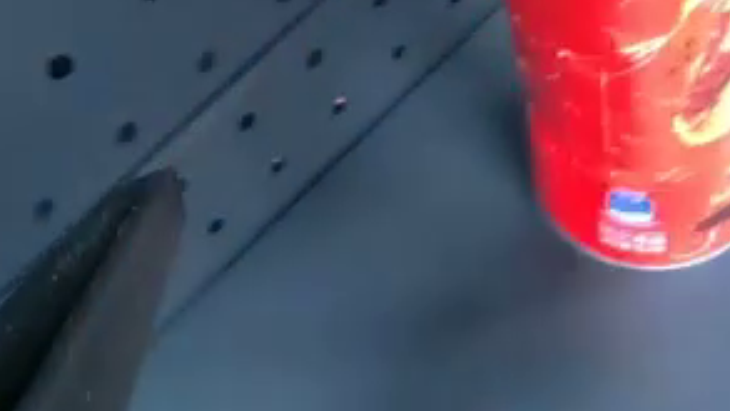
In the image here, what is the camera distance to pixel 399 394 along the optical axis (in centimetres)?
21.6

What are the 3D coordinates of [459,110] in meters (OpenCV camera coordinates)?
(0.030, -0.029, 0.254)

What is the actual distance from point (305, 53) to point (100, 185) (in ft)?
0.203

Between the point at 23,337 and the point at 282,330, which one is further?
the point at 282,330

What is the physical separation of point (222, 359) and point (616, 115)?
0.420 ft

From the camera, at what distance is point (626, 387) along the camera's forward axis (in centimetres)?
20.3

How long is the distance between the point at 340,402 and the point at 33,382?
13.8cm

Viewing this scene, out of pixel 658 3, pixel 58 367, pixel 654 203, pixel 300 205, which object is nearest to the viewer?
pixel 58 367

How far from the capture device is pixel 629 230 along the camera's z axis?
0.205m

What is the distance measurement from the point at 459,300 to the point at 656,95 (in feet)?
0.276

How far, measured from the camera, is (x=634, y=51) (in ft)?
0.516

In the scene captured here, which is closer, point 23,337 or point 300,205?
point 23,337

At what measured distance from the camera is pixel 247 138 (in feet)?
0.724

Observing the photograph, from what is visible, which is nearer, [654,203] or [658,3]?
[658,3]

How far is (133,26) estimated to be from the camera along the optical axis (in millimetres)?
178

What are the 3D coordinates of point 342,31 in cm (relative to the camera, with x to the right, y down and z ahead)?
(-0.5, -4.7, 22.3)

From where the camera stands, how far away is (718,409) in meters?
0.195

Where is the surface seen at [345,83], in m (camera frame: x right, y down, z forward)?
(-0.005, -0.035, 0.236)

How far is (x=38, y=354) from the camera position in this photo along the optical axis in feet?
0.306

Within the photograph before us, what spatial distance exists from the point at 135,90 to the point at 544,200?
111mm

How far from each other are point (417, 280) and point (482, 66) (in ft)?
0.246

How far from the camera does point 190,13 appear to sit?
0.186m

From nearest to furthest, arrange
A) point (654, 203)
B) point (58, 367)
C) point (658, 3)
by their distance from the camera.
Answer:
point (58, 367) → point (658, 3) → point (654, 203)
